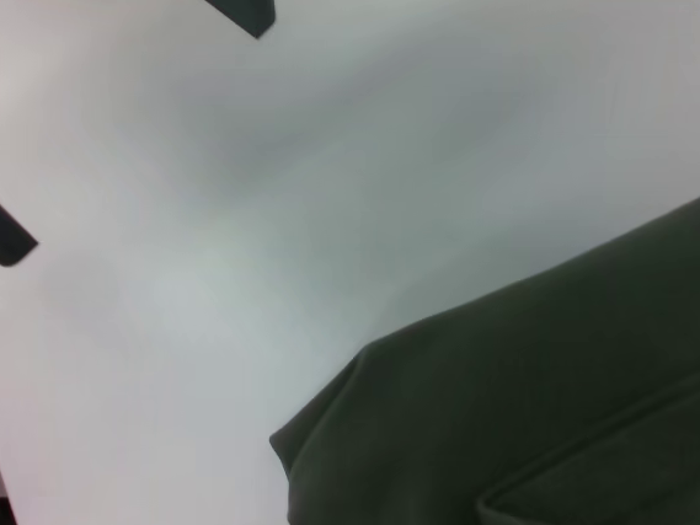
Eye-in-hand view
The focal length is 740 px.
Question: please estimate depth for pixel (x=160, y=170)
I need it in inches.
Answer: 12.5 inches

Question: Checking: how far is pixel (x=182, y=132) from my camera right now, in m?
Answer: 0.318 metres

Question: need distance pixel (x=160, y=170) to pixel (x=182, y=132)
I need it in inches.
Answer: 0.7 inches

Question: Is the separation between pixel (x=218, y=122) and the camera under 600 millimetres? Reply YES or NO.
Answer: YES

